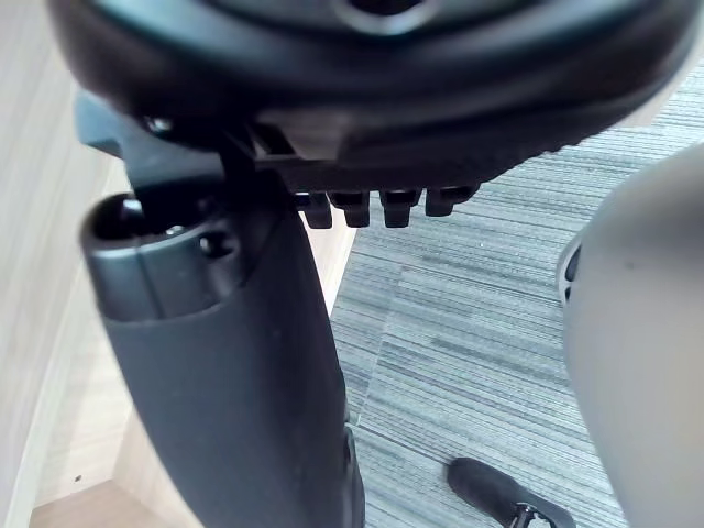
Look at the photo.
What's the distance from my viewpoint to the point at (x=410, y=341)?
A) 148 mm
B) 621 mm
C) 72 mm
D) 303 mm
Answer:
B
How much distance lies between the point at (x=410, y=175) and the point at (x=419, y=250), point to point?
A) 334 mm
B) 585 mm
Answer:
B
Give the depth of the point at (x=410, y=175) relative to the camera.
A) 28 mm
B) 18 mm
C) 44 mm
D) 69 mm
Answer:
D
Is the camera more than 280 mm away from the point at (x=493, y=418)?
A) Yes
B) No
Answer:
A
